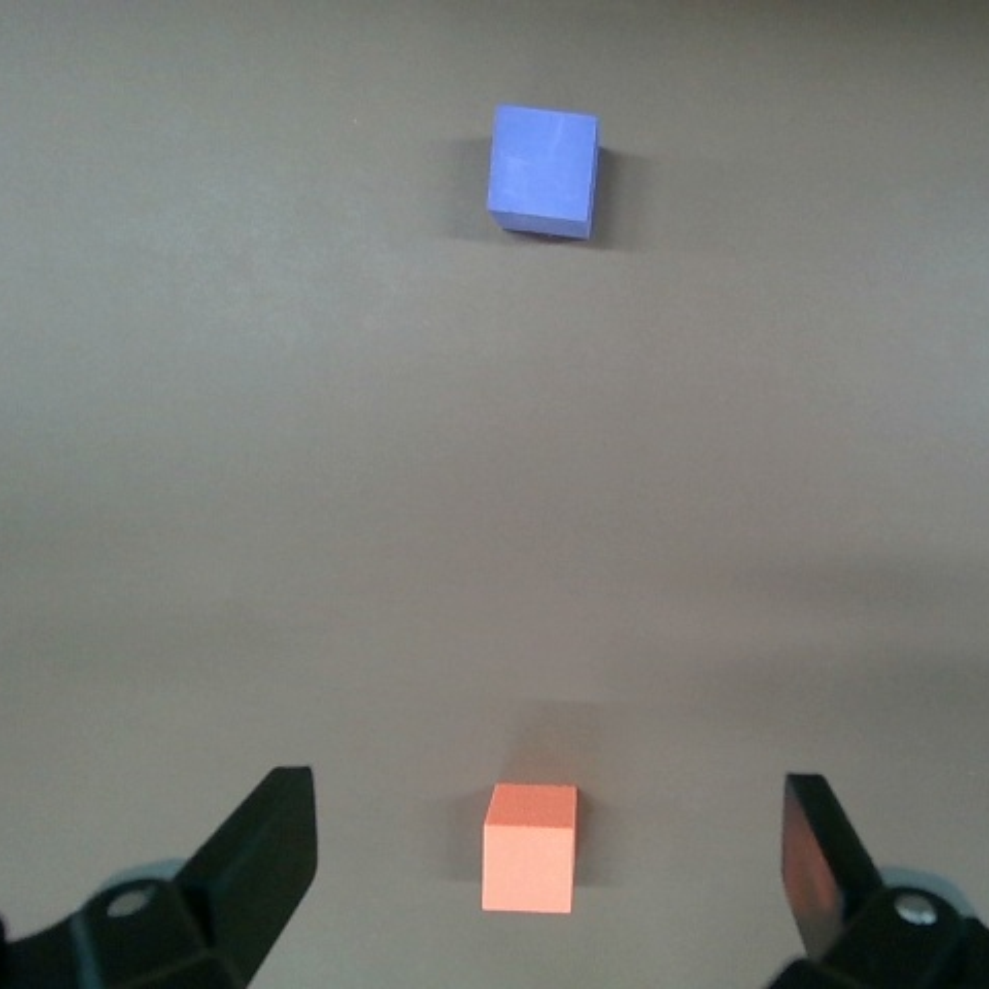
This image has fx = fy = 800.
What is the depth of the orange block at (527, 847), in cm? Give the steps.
Real size: about 6.2 cm
Edges: (482, 846), (574, 850)
Apparent size = sqrt((574 - 482)^2 + (850 - 846)^2) = 92 px
Depth = focal length * real size / apparent size = 800 * 6.2 / 92 = 53.9 cm
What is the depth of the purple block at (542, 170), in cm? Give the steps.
Real size: about 7.0 cm
Edges: (537, 232), (549, 109)
Apparent size = sqrt((549 - 537)^2 + (232 - 109)^2) = 124 px
Depth = focal length * real size / apparent size = 800 * 7.0 / 124 = 45.2 cm
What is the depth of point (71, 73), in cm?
50.6
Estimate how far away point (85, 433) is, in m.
0.540
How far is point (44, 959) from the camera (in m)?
0.101
